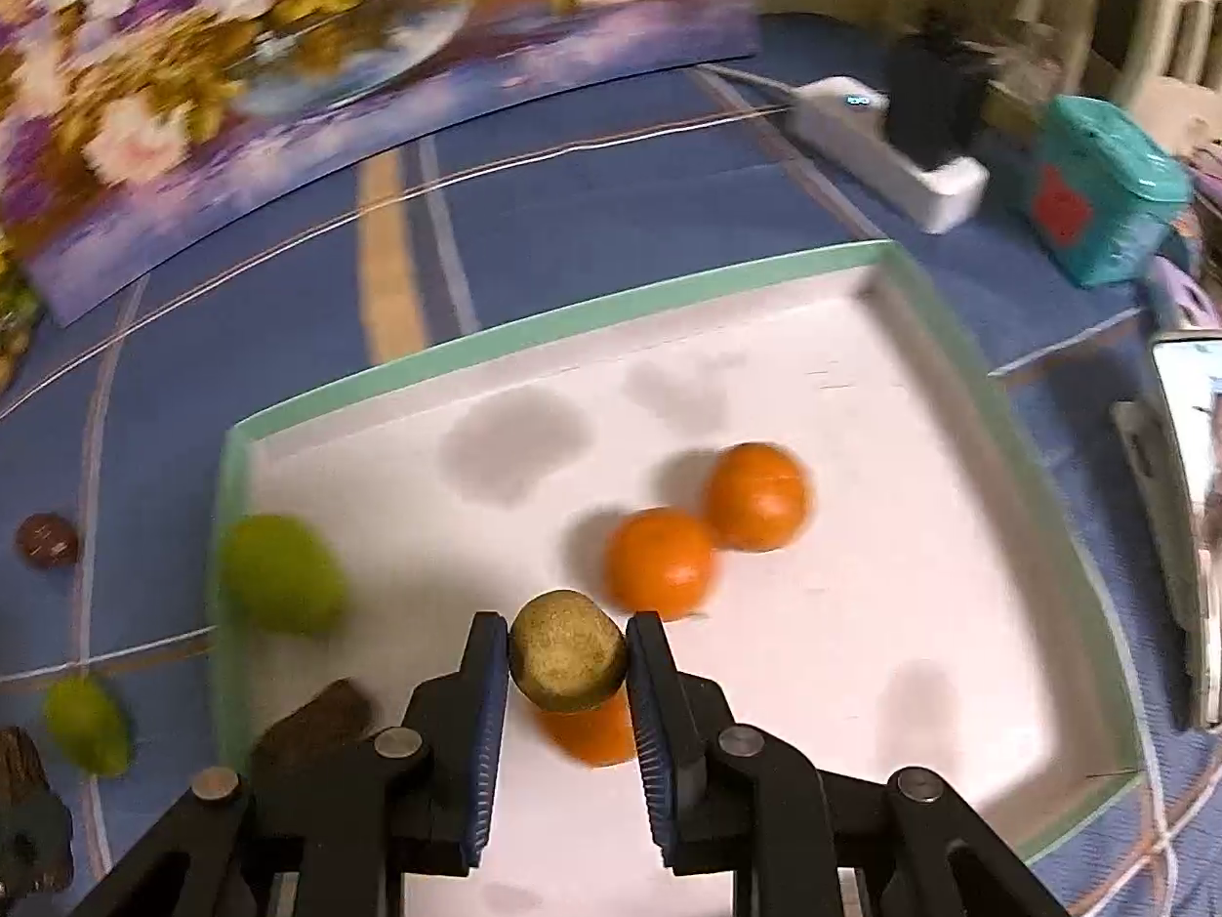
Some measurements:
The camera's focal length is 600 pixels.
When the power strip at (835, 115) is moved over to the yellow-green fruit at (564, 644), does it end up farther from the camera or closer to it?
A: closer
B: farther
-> A
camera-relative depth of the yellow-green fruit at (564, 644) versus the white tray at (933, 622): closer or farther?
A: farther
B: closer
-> B
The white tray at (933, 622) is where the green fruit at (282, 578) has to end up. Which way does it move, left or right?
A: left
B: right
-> B
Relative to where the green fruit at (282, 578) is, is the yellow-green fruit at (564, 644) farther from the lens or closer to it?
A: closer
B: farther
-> A
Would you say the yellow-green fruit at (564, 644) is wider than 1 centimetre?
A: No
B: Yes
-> B
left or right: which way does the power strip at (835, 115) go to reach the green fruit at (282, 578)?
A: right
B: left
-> B
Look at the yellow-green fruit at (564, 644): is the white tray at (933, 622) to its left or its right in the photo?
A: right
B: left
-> A
